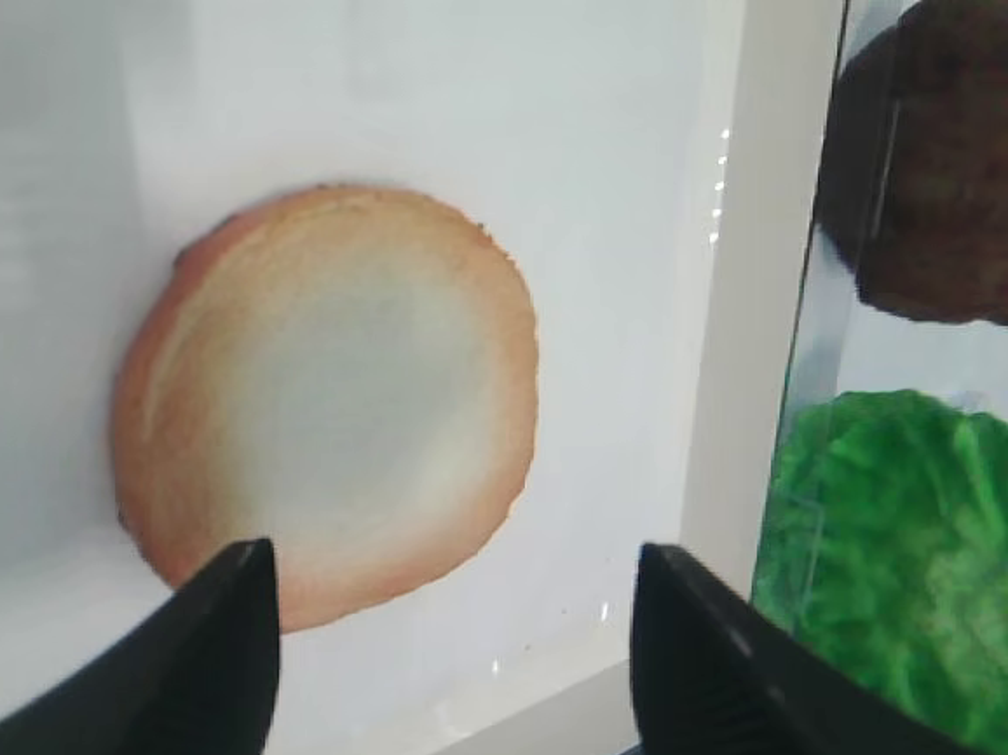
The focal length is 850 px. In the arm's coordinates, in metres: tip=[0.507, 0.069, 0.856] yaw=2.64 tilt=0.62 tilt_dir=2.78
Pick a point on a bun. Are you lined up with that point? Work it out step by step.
Bun: pixel (323, 396)
Where the gripper would land if lowered vertically: (283, 454)
Gap right in the image ≈ 0.009 m
Gap up in the image ≈ 0.011 m
Image right, in the arm's axes = (cos(yaw), sin(yaw)) = (cos(2.64), sin(2.64)) = (-0.877, 0.481)
Image up, in the arm's axes = (-sin(yaw), cos(yaw)) = (-0.481, -0.877)
Move = gap right × image right + gap up × image up = 0.009 × (-0.877, 0.481) + 0.011 × (-0.481, -0.877) = (-0.013, -0.005) m
New position = tip + move = (0.507, 0.069) + (-0.013, -0.005) = (0.494, 0.064) m
Distance to move = √((-0.013)² + (-0.005)²) = 0.014 m
Lined up (within 0.02 m)? 0.014 < 0.02, so yes
